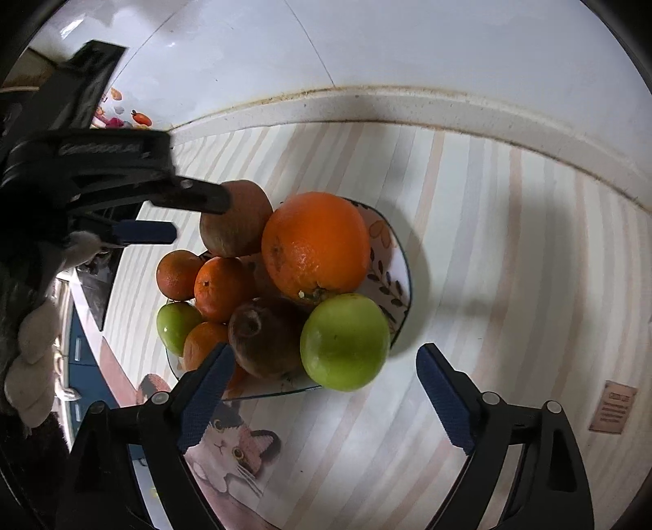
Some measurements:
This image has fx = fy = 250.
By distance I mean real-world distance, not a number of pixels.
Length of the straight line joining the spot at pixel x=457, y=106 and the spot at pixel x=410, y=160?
8.0 cm
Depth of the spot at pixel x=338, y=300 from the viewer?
14.3 cm
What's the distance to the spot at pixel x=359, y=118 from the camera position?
25.5 cm
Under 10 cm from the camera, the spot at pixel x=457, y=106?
no
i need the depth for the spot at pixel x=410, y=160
22.3 cm
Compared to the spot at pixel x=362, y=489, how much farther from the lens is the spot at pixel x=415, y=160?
5.9 cm
